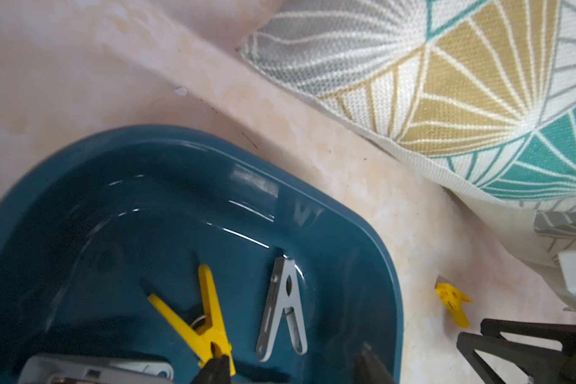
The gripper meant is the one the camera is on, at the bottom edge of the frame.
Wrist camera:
Question: how far away is the yellow clothespin near (206, 341) from the camera in this shot
Answer: ~140 millimetres

Question: Does the end effector have to travel left to line up with the yellow clothespin near (206, 341)?
Answer: yes

